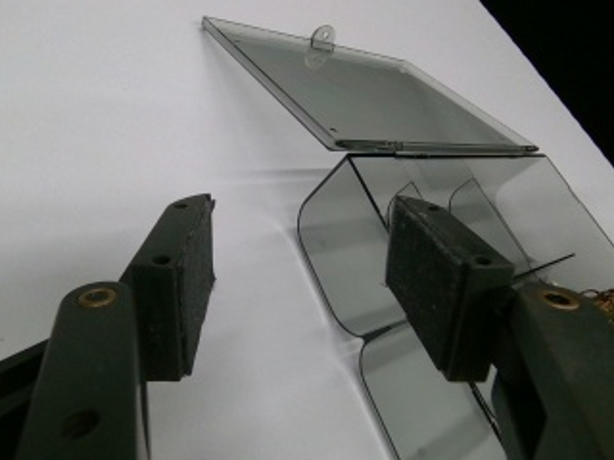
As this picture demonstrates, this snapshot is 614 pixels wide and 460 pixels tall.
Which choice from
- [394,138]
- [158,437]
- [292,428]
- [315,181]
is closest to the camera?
[158,437]

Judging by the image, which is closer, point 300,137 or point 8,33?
point 8,33

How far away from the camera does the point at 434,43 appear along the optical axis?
16.25 inches

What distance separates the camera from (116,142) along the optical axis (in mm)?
156

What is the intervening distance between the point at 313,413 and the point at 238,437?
0.030 metres

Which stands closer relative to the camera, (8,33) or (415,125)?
(8,33)

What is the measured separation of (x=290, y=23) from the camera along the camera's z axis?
278 millimetres

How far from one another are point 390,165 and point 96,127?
0.442 ft

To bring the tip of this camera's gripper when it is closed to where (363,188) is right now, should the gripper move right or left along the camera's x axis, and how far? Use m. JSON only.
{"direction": "right", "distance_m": 0.019}

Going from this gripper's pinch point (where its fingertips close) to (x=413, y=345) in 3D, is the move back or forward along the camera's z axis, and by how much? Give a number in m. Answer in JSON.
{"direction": "forward", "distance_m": 0.027}

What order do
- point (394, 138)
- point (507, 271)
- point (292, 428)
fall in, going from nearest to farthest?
point (507, 271) → point (292, 428) → point (394, 138)

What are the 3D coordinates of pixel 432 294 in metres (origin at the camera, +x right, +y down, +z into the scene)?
(0.022, 0.011, 0.075)

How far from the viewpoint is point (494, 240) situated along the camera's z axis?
10.86 inches

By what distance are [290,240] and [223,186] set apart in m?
0.037

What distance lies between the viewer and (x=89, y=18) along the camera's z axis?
0.180 metres

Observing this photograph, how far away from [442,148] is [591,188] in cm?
32.8

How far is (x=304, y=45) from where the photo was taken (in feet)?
0.890

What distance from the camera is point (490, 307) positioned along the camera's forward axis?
0.221ft

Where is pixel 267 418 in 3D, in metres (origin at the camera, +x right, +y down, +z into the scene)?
(-0.013, 0.062, 0.135)

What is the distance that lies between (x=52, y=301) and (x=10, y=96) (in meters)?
0.079

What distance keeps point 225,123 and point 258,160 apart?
0.023 meters

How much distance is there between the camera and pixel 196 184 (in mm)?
167

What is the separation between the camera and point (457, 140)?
0.223 meters

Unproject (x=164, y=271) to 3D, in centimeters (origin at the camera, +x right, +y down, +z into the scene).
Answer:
(-2.1, 0.6, 5.9)

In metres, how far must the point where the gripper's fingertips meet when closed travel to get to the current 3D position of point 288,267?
0.062

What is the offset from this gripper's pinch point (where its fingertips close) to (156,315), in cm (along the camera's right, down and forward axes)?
(-2.5, 1.1, -4.8)

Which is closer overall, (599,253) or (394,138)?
(394,138)
